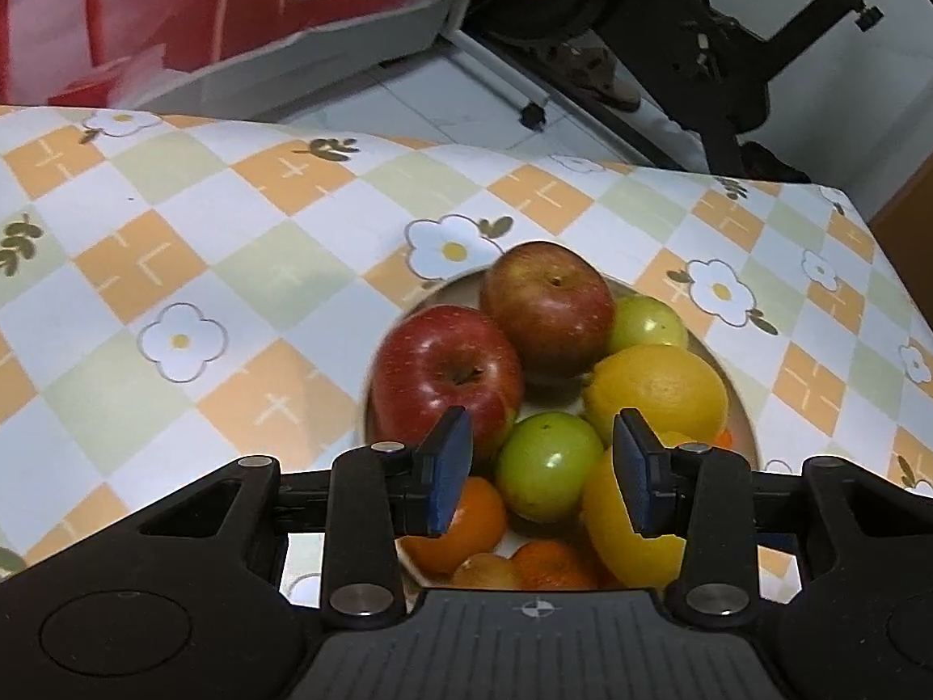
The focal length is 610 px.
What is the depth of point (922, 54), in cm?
105.9
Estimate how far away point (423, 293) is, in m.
0.314
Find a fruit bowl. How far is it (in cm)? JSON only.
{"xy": [544, 394], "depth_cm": 29.5}
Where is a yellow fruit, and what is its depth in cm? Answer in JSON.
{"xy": [679, 394], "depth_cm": 23.6}
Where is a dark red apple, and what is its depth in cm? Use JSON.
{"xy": [445, 354], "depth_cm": 22.4}
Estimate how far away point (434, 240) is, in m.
0.339
